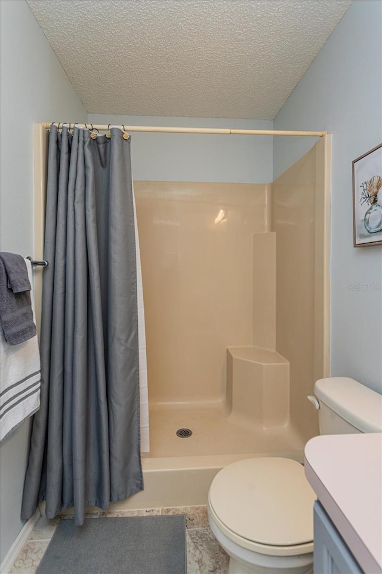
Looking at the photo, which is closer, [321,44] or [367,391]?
[367,391]

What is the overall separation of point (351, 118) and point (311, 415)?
5.01 feet

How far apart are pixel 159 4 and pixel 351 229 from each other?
132 cm

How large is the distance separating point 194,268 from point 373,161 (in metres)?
1.43

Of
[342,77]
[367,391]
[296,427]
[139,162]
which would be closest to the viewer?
[367,391]

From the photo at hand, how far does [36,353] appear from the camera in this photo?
115 cm

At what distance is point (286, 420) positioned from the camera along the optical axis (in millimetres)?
1938

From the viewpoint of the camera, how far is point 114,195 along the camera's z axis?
1.36 m

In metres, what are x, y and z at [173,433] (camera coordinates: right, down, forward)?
(-0.12, 1.00, 1.91)

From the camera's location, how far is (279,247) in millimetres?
2135

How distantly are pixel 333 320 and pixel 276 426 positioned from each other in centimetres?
97

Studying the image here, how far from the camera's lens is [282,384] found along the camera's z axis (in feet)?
6.42

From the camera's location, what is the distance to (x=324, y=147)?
140cm

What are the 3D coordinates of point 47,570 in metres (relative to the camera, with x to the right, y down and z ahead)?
(-0.60, 1.18, 1.16)

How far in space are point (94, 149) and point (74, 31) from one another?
593 millimetres

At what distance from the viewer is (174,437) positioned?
1.86 metres

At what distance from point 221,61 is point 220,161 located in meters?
0.73

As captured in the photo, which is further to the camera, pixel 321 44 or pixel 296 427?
pixel 296 427

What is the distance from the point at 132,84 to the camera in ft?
5.85

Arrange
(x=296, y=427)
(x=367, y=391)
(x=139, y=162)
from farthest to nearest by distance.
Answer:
(x=139, y=162)
(x=296, y=427)
(x=367, y=391)

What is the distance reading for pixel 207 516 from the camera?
1427 mm

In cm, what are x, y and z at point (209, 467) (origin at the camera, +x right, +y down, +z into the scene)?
(10, 95, 147)
